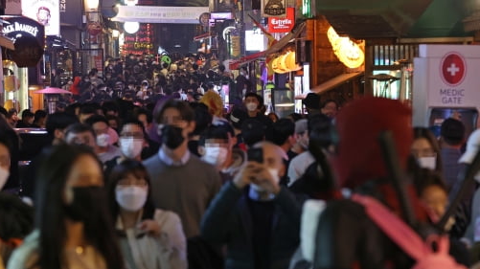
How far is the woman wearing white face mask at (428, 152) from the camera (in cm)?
676.6
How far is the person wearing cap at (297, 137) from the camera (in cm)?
1045.3
